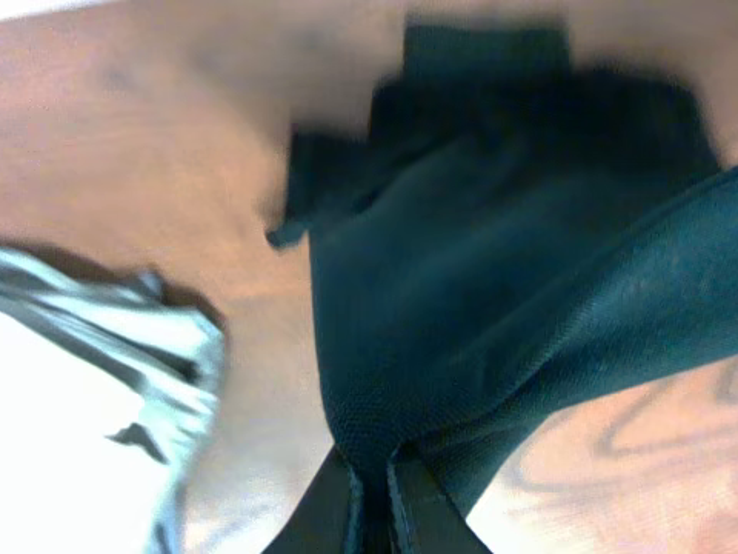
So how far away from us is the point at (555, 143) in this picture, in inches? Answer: 19.7 inches.
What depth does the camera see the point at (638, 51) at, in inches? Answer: 21.3 inches.
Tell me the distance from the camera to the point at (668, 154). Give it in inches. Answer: 20.1 inches.
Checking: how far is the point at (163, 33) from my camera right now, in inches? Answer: 19.8 inches.
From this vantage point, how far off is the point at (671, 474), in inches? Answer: 19.0 inches.
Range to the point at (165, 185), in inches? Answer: 19.0 inches.
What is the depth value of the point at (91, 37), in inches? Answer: 19.6 inches.
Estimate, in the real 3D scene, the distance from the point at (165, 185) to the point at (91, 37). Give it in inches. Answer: 6.7 inches.
